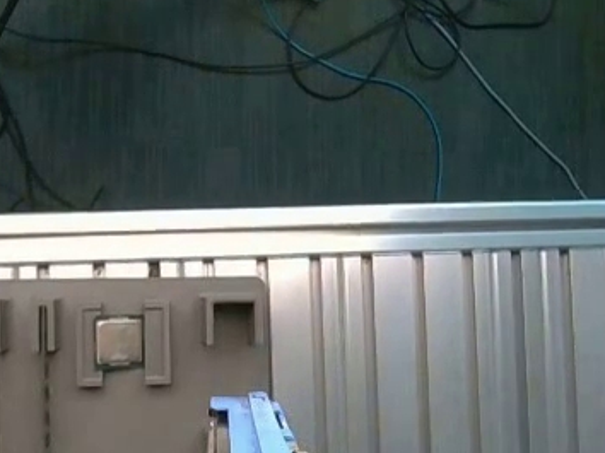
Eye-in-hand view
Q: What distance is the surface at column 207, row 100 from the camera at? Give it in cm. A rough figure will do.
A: 138 cm
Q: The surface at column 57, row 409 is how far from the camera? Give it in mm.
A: 447 mm
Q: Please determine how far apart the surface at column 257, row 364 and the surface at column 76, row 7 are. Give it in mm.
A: 1094 mm
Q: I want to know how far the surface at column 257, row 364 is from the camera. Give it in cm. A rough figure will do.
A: 48 cm
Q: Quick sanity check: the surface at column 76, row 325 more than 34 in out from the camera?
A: No
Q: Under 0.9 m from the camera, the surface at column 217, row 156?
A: No
